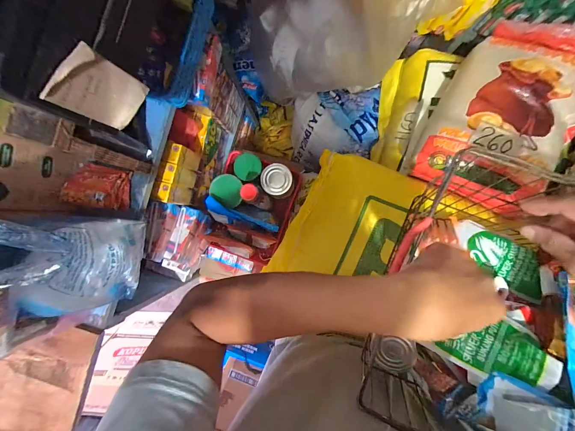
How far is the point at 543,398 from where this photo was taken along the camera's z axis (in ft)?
0.94

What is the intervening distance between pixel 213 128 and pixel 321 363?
56.3 centimetres

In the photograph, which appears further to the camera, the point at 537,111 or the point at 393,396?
the point at 537,111

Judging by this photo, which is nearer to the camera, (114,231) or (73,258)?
(73,258)

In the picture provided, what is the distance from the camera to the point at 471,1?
17.82 inches

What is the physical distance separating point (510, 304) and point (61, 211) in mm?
688

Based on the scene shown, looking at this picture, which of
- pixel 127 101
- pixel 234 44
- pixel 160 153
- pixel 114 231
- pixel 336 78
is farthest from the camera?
pixel 234 44

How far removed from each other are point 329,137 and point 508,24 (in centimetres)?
41.3

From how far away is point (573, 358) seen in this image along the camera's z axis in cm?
28.2

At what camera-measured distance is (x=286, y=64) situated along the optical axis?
52.2cm

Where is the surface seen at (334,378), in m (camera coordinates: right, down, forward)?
(0.056, 0.197, 0.311)

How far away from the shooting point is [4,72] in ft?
0.52

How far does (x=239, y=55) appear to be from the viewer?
2.176 feet

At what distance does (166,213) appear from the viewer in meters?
0.52

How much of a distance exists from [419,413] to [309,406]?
0.15 meters

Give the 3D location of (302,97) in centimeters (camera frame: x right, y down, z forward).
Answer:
(4.4, -33.8, 74.0)

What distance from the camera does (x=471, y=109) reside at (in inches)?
18.28

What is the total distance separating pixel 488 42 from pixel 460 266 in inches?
20.32

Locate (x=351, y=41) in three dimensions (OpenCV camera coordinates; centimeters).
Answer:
(11.1, -30.2, 44.8)

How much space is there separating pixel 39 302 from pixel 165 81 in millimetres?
298

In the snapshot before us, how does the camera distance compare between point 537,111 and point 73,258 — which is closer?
point 73,258

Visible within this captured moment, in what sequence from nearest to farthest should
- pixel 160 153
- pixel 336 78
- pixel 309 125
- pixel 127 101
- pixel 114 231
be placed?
1. pixel 127 101
2. pixel 114 231
3. pixel 160 153
4. pixel 336 78
5. pixel 309 125

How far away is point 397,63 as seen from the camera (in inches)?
25.24
